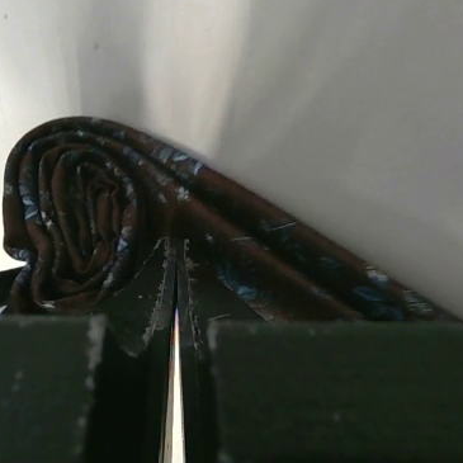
[INFO] the fabric at pixel <95, 188> lateral offset: left 2.4 cm
